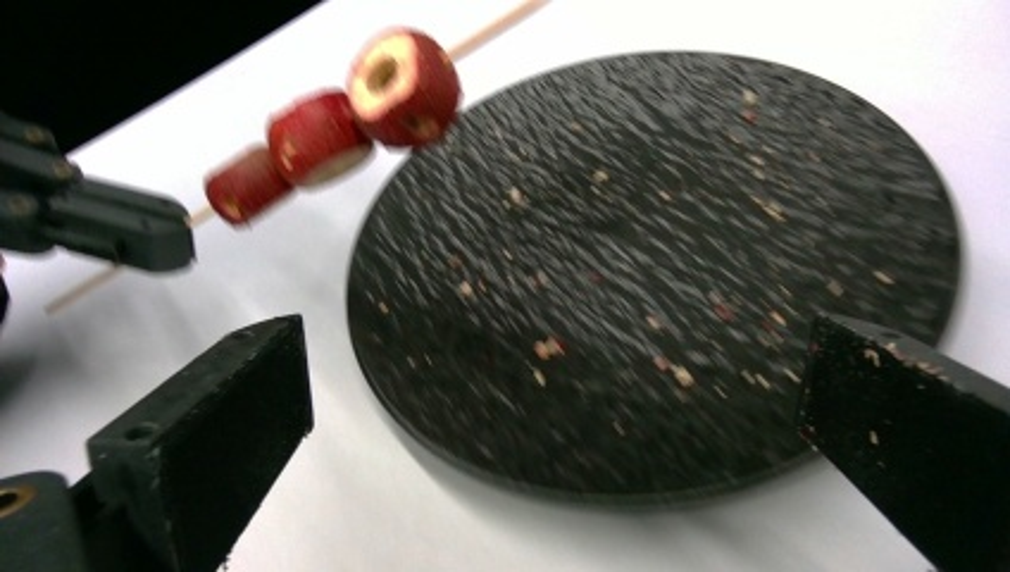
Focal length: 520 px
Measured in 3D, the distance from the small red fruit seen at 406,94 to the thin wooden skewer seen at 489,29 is 255 millimeters.
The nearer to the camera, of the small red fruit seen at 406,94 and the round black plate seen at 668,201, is the small red fruit.
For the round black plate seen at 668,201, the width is 198 millimeters.
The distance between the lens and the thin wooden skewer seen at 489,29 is 352 millimeters.
